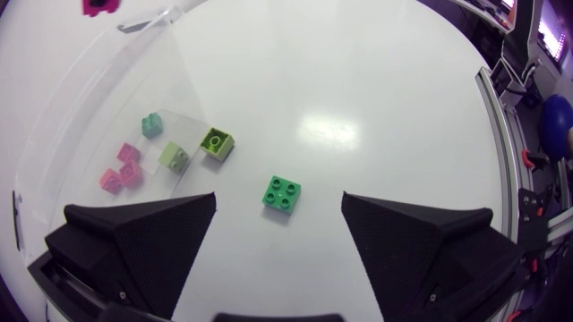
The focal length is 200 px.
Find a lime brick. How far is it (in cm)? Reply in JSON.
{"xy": [215, 141], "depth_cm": 25.0}
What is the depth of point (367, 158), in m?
0.229
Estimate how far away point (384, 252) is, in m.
0.063
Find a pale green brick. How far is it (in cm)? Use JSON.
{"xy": [173, 158], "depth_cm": 22.3}
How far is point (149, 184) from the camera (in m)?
0.190
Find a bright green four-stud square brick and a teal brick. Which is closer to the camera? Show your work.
Bright green four-stud square brick: at (281, 194), depth ≈ 20.5 cm
Teal brick: at (150, 125), depth ≈ 17.0 cm
Comparison: 17.0 < 20.5
Closer: teal brick
